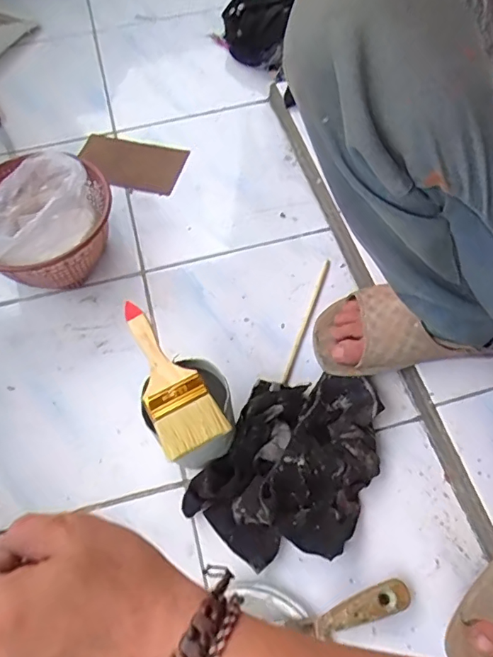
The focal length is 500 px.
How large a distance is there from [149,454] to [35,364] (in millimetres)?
195

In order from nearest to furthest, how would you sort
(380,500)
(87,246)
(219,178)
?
(380,500), (87,246), (219,178)

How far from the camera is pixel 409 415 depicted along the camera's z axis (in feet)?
1.955

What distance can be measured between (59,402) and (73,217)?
0.232 m

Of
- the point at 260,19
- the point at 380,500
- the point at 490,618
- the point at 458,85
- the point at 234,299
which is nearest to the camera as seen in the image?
the point at 458,85

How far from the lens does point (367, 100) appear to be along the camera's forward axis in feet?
0.957

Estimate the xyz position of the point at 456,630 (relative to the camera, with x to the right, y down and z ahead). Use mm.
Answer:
(194, 279, 459)

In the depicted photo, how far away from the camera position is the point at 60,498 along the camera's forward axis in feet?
1.833

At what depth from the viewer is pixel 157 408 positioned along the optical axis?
0.462 m

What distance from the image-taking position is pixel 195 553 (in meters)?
0.530

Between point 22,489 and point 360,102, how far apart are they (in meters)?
0.522

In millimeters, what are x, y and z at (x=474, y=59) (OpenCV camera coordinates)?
(129, -152, 281)

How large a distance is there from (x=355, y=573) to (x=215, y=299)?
14.67 inches

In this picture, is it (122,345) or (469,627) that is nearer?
(469,627)

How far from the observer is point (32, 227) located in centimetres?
58.8

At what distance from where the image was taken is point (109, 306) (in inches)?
26.59

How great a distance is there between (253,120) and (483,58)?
635mm

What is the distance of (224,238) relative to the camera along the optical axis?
0.731 meters

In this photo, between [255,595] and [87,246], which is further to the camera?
[87,246]

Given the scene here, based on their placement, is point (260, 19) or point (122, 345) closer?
point (122, 345)

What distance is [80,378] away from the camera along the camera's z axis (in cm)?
62.6

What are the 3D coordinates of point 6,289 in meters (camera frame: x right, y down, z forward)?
(-0.337, -0.055, 0.695)
